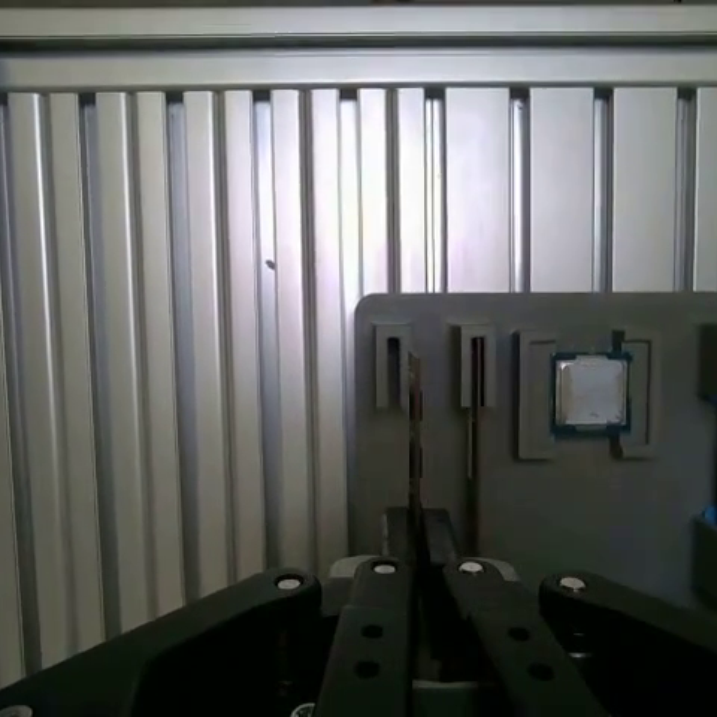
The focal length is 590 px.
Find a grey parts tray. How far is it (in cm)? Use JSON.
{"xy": [601, 504], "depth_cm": 27.6}
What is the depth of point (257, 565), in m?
0.28
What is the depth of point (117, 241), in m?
0.27
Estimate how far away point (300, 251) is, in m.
0.27
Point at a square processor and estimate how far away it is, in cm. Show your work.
Position in the image: (590, 381)
Edge pixels: (590, 354), (590, 433)
Size in pixels = 433 - 354 = 79 px
Actual size ≈ 3.6 cm
Depth = focal length × actual size / size in pixels = 590 × 3.6 / 79 = 26.9 cm
